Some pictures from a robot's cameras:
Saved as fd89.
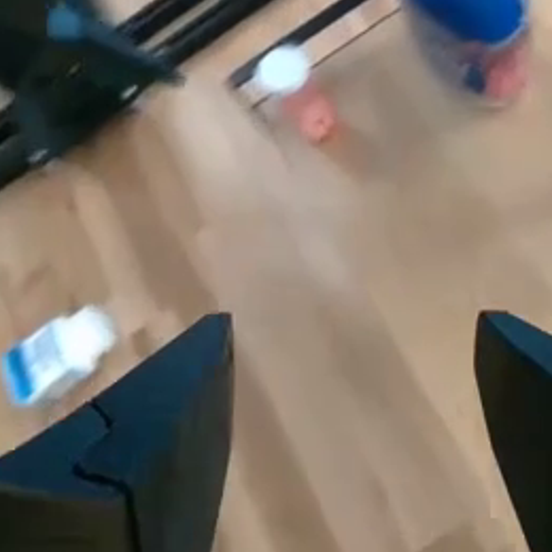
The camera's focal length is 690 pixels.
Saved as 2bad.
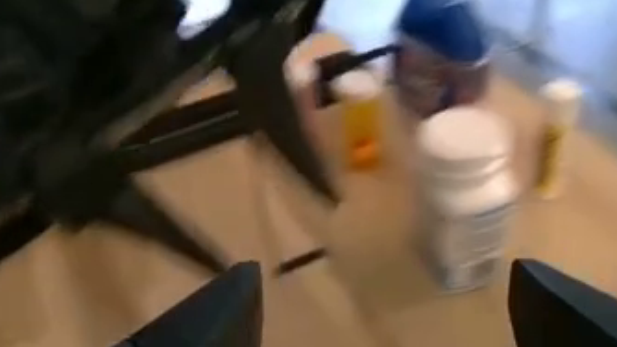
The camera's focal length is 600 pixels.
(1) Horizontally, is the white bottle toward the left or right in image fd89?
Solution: Left.
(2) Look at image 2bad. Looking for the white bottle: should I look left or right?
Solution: Right.
